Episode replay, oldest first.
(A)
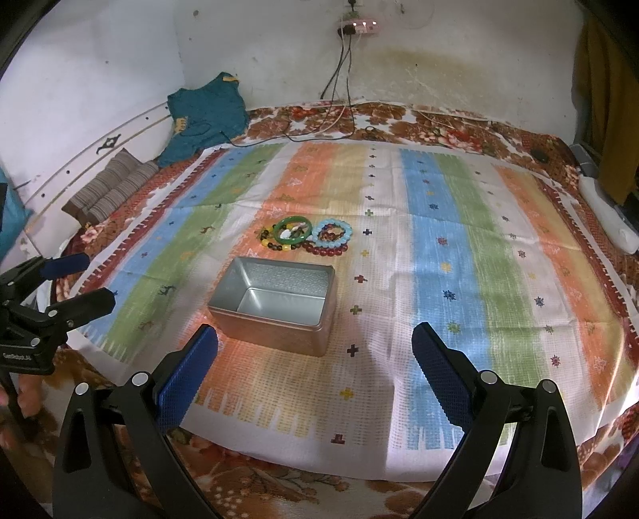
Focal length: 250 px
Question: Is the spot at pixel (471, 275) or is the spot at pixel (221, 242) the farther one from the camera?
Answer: I'd go with the spot at pixel (221, 242).

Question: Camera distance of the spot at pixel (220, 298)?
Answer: That's 291 millimetres.

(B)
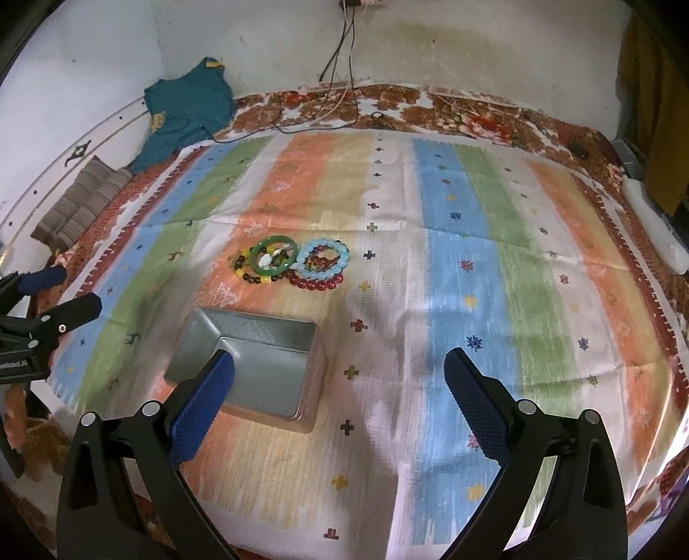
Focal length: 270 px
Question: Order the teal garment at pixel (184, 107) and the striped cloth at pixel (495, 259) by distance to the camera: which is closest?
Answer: The nearer one is the striped cloth.

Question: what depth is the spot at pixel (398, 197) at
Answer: 447 millimetres, roughly.

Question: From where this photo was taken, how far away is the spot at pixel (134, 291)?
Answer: 346 millimetres from the camera.

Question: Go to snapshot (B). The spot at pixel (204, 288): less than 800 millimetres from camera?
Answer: Yep

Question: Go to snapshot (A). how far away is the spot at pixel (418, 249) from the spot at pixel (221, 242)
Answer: Roughly 362 millimetres in a straight line.

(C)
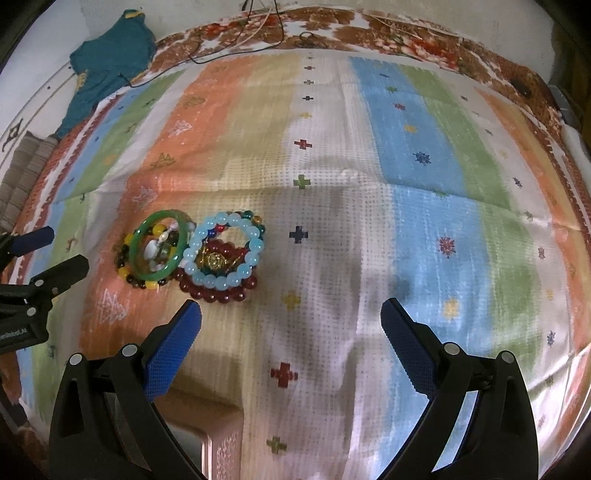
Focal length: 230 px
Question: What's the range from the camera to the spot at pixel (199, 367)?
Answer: Its depth is about 154 millimetres.

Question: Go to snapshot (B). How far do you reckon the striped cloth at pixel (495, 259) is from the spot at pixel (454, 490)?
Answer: ~315 millimetres

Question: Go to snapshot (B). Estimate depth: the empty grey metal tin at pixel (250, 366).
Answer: The camera is 273 millimetres from the empty grey metal tin at pixel (250, 366).

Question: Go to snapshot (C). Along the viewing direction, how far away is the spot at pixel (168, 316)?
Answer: 172 millimetres, roughly.

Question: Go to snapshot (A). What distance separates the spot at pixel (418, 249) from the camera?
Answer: 395 millimetres from the camera.

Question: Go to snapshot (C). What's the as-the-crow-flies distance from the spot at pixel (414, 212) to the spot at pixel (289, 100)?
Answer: Roughly 232 millimetres in a straight line.

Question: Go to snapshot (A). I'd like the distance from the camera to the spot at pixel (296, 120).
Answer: Looks like 921 millimetres.

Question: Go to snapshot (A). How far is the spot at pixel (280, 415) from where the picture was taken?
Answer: It's about 226 millimetres away.

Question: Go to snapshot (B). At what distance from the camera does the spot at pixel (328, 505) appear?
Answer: The spot at pixel (328, 505) sits about 172 millimetres away.

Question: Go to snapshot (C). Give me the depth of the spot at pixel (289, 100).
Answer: It's 283 millimetres away.

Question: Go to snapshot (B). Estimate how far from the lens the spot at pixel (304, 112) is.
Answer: It's roughly 745 millimetres from the lens.

